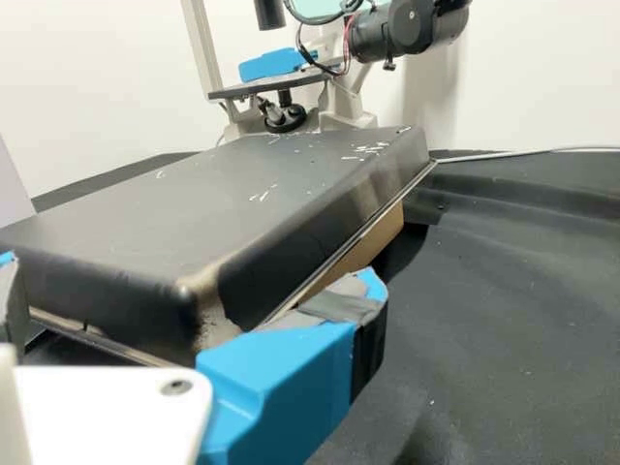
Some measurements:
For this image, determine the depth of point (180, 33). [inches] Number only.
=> 38.8
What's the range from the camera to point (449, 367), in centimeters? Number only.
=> 27.2
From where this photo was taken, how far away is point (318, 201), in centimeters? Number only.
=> 28.7
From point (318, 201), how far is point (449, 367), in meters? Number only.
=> 0.134
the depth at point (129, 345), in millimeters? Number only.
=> 235
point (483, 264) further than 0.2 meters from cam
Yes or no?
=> Yes
